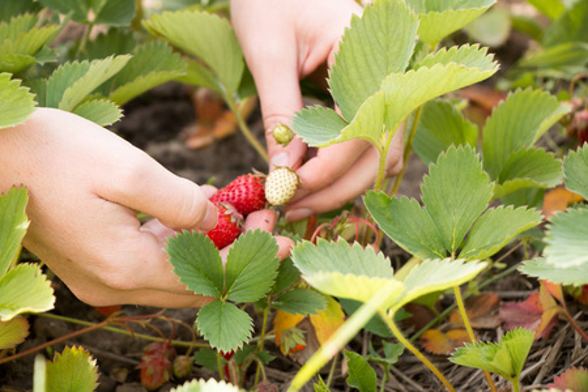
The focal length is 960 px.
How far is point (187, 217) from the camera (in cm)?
43.3
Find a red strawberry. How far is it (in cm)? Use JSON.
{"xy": [243, 194], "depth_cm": 47.9}
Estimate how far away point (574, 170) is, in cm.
42.0
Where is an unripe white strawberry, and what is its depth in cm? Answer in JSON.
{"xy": [281, 186], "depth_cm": 47.3}
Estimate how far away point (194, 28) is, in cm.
53.2
